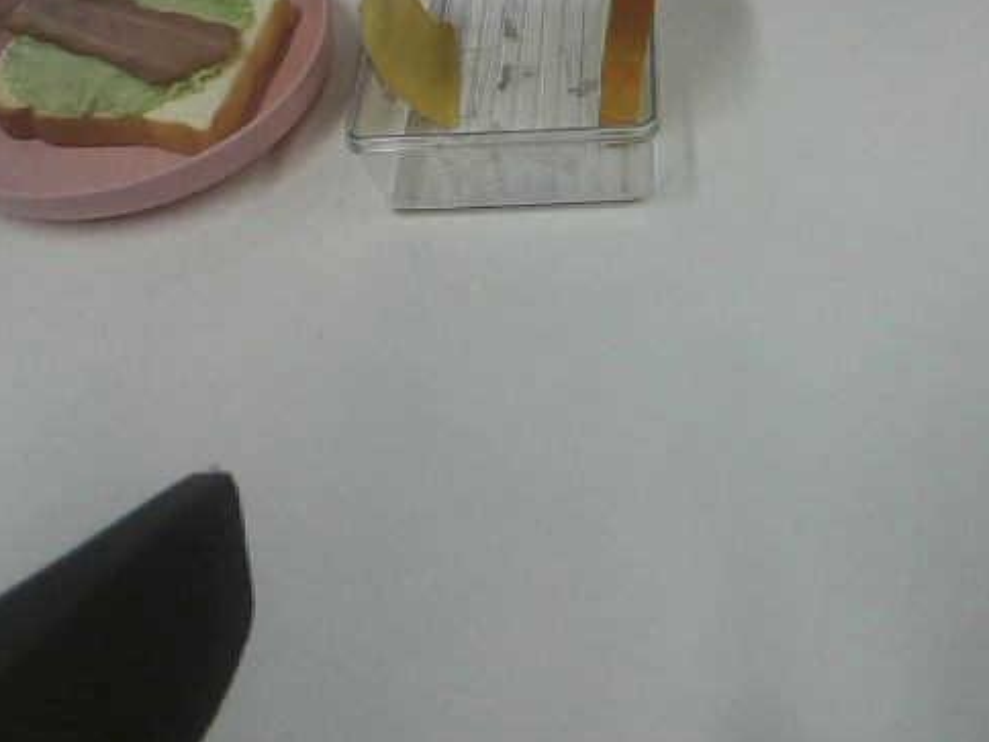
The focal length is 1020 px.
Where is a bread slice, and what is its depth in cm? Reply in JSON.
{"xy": [195, 121], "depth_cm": 47.7}
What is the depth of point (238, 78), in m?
0.498
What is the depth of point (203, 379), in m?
0.412
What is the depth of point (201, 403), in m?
0.405
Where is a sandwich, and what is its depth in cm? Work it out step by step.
Position in the image: (150, 56)
Endpoints: (5, 48), (271, 69)
Size in the image = √((271 − 5)² + (69 − 48)²) = 267 px
True size ≈ 13.2 cm
Depth = focal length × true size / size in the image = 1020 × 13.2 / 267 = 50.4 cm
